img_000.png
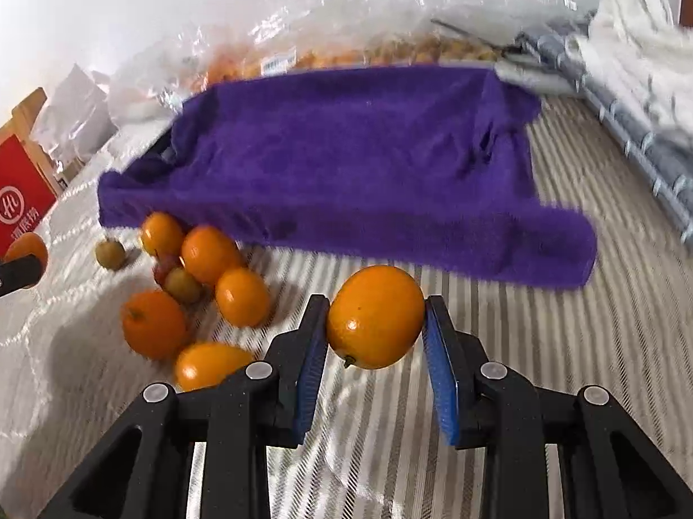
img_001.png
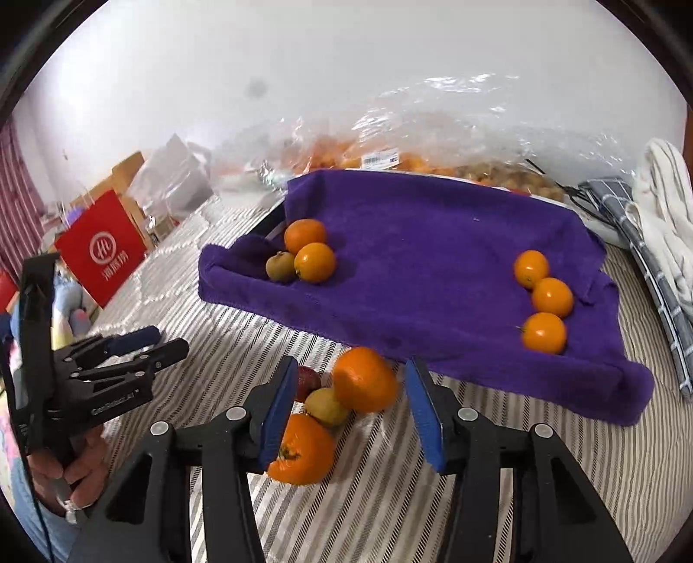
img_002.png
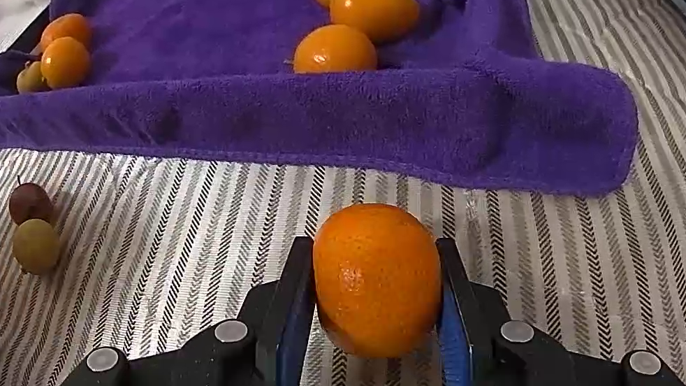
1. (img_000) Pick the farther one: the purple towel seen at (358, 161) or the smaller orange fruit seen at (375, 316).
the purple towel
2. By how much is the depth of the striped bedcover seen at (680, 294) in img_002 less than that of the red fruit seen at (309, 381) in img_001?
4.6 centimetres
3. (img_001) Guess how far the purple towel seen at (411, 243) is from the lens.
24.8 centimetres
